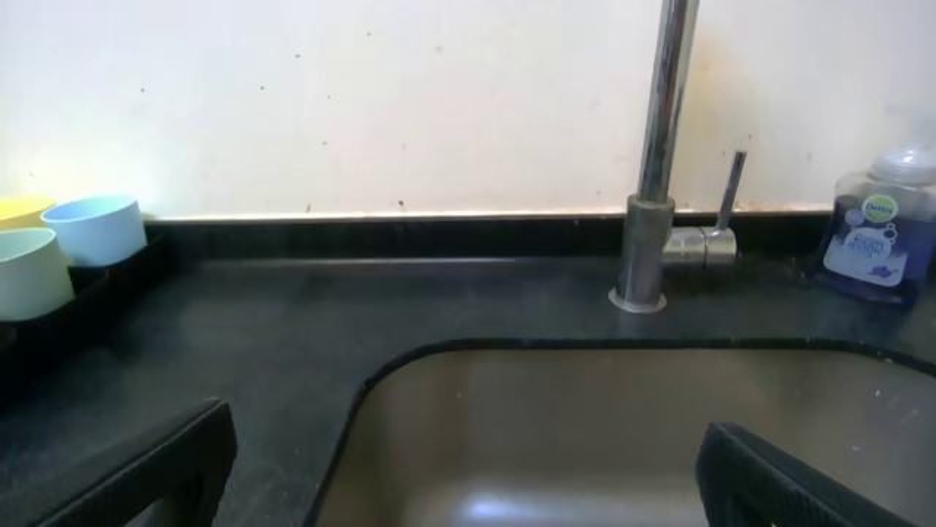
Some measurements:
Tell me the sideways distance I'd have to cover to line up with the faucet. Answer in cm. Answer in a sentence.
The sideways correction needed to align the end effector with the faucet is 15.3 cm right.

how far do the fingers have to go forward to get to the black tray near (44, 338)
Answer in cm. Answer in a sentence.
The forward distance from the fingertips along the gripper's axis to the black tray near (44, 338) is 21.4 cm.

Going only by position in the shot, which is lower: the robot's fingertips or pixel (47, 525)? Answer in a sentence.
In the shot, pixel (47, 525) appears lower than the robot's fingertips.

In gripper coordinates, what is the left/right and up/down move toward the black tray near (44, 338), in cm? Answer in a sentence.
The sideways and vertical offset from the gripper's axis to the black tray near (44, 338) is 32.1 cm left and 14.0 cm down.

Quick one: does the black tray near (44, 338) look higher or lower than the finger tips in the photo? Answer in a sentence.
The black tray near (44, 338) is higher in the photo.

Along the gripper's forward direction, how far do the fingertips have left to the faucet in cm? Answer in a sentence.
The forward offset of the faucet from the gripper's fingertips along the gripper's axis is 28.2 cm.

